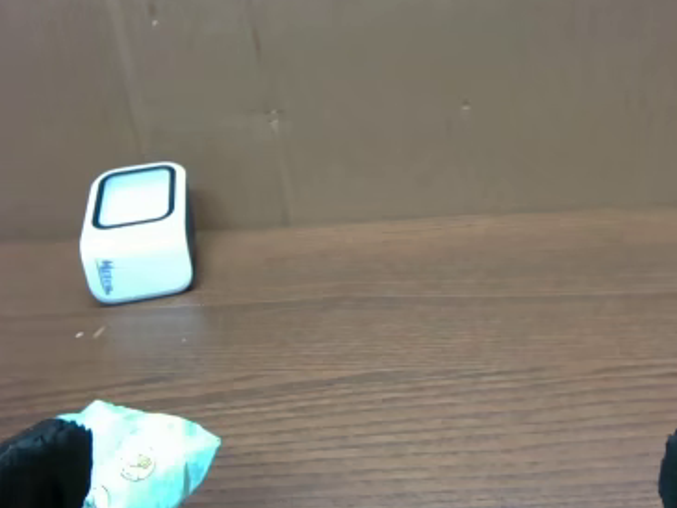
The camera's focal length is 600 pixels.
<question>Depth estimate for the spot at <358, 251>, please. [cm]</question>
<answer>58.0 cm</answer>
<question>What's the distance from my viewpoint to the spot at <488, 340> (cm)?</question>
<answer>42.8 cm</answer>
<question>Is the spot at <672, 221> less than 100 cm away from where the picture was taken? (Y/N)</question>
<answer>Y</answer>
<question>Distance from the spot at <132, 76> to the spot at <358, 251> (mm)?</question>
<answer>288 mm</answer>
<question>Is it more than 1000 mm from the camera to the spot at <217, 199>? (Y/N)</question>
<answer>N</answer>
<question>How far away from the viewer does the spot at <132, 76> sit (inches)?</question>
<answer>24.1 in</answer>
